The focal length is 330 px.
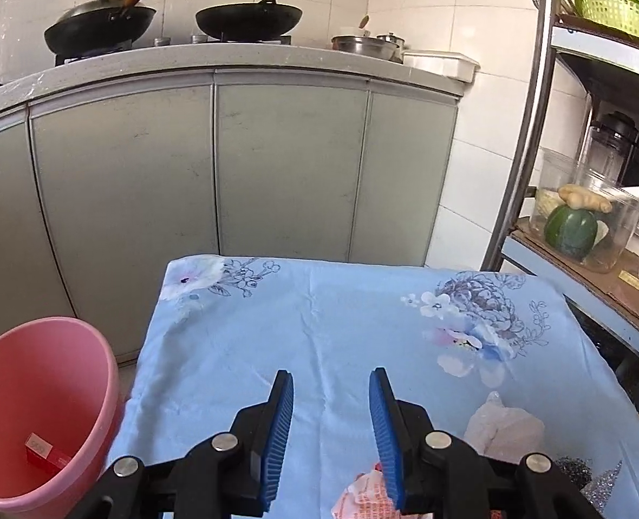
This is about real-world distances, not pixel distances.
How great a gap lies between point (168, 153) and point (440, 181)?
868 millimetres

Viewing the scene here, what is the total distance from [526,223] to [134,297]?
86.4cm

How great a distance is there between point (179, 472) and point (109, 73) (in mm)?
678

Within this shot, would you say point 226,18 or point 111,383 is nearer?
point 111,383

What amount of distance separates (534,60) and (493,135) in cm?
53.1

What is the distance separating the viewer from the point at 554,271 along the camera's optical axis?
1.464 feet

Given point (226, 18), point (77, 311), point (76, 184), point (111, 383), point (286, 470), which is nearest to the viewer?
point (286, 470)

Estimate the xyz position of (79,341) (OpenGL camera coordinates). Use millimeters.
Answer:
(-257, -79, -280)

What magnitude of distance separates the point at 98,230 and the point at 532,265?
33.29 inches

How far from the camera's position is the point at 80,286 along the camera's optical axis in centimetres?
62.5

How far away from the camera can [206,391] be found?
24.5 cm

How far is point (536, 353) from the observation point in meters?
0.309

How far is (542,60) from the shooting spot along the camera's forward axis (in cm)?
37.9

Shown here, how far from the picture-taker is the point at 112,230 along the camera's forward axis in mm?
622

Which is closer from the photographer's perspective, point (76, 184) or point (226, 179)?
point (76, 184)

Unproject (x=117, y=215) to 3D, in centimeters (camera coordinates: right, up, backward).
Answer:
(-42.9, 10.4, -61.5)

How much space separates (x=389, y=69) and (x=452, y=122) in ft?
1.116

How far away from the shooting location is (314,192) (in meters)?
0.858

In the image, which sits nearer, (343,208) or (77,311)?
(77,311)

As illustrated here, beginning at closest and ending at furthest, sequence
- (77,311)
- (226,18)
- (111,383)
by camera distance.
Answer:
(111,383) → (77,311) → (226,18)

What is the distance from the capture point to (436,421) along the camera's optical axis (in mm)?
235

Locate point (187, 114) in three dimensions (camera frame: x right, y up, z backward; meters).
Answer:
(-0.270, 0.302, -0.601)

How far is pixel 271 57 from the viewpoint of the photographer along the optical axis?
2.020ft
